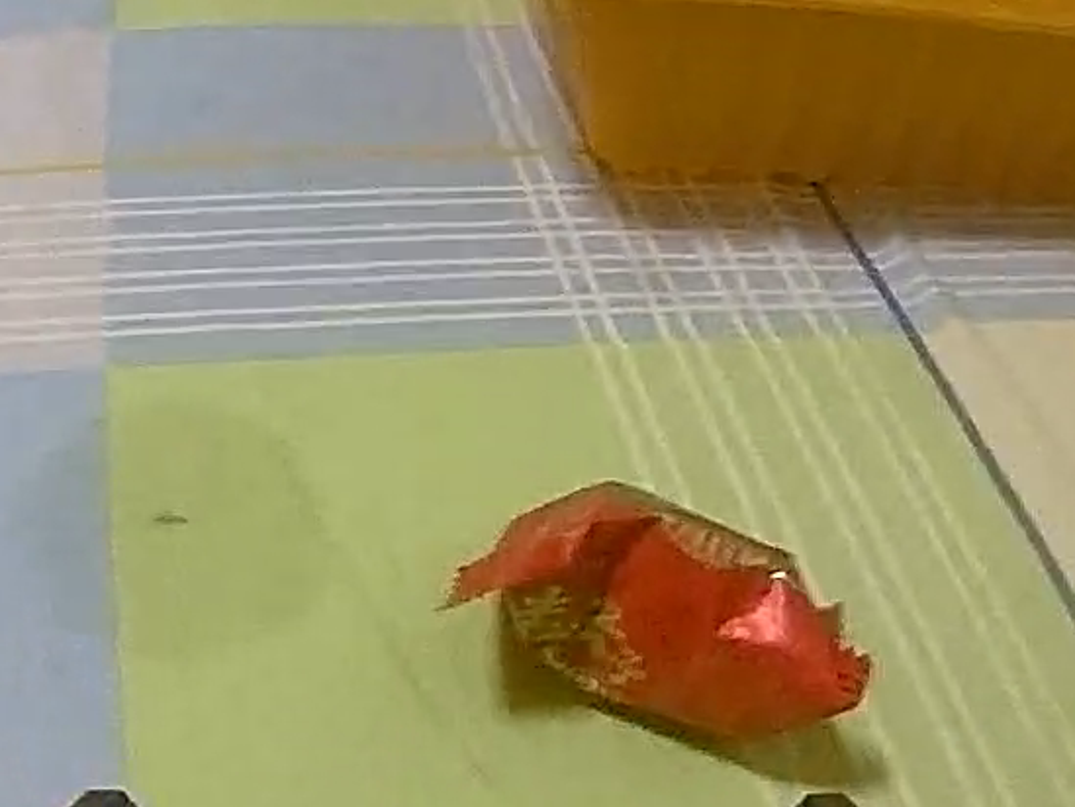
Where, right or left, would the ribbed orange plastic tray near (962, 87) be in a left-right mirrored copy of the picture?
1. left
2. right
1. left
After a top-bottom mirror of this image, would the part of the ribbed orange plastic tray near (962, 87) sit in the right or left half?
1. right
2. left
1. right
